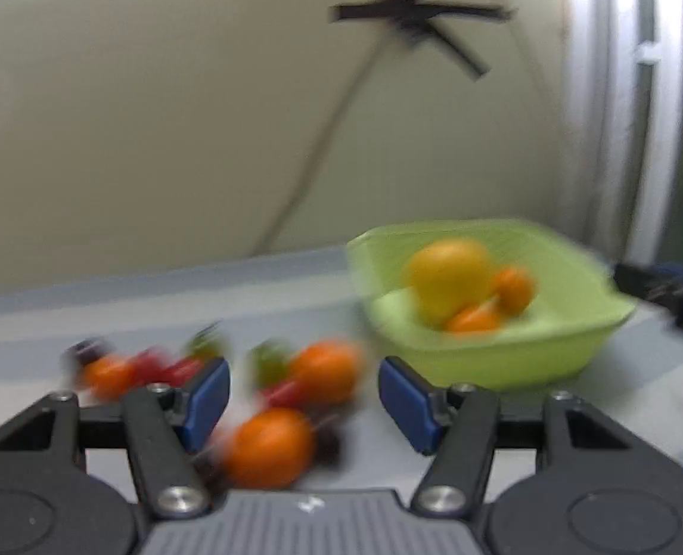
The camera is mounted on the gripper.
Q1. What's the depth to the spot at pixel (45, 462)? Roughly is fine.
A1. 6 centimeters

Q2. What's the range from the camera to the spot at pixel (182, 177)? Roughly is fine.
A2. 42 centimeters

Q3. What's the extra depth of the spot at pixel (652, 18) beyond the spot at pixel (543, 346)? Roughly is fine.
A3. 16 centimeters

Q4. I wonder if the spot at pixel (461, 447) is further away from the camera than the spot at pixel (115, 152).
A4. No

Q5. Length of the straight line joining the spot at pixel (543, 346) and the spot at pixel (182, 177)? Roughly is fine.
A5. 36 centimeters

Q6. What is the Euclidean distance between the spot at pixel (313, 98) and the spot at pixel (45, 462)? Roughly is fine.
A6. 43 centimeters

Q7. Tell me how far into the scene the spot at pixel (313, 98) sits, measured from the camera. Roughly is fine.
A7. 43 centimeters

